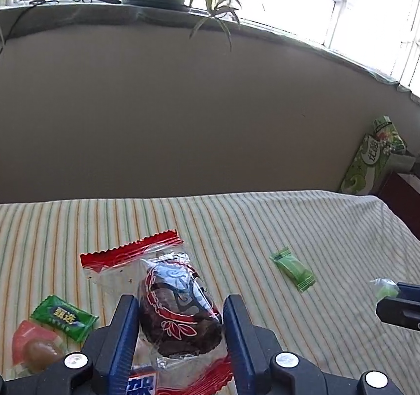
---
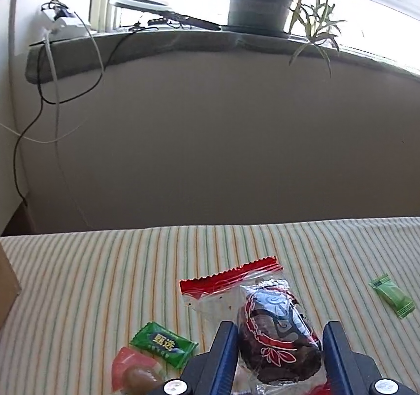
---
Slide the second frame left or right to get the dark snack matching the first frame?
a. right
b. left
b
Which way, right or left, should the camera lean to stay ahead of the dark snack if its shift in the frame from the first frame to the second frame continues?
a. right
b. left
a
